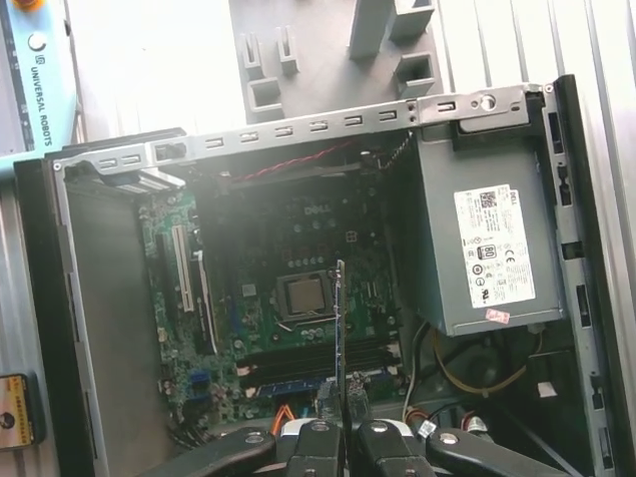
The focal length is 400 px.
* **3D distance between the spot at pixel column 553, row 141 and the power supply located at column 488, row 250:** 8.0 centimeters
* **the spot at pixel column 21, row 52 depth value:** 39.0 centimeters
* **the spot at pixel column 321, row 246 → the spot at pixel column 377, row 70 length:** 19.3 centimeters
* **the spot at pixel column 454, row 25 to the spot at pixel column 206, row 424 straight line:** 48.7 centimeters
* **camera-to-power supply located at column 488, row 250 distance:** 26.2 centimeters
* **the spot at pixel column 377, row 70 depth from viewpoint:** 41.6 centimeters
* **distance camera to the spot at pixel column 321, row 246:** 39.8 centimeters
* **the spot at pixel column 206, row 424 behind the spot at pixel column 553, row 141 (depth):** 14.0 centimeters
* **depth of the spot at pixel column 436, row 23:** 42.2 centimeters
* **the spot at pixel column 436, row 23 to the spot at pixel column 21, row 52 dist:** 42.2 centimeters
